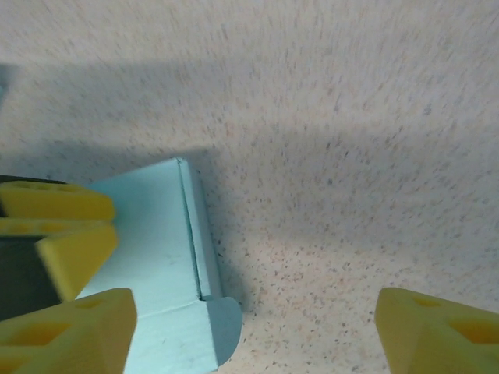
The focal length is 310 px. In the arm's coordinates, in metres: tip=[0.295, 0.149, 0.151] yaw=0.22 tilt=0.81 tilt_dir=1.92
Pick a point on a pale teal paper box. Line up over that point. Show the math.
Pale teal paper box: pixel (188, 331)
Spot straight below the gripper: (279, 300)
Gap right in the image ≈ -0.054 m
Gap up in the image ≈ -0.018 m
Image right, in the arm's axes = (cos(yaw), sin(yaw)) = (cos(0.22), sin(0.22)) = (0.976, 0.218)
Image up, in the arm's axes = (-sin(yaw), cos(yaw)) = (-0.218, 0.976)
Move = gap right · image right + gap up · image up = -0.054 · (0.976, 0.218) + (-0.018) · (-0.218, 0.976) = (-0.049, -0.029) m
New position = tip + move = (0.295, 0.149) + (-0.049, -0.029) = (0.246, 0.120) m
Distance to move = √((-0.049)² + (-0.029)²) = 0.057 m
Lined up already (within 0.02 m)? 0.057 ≥ 0.02, so no
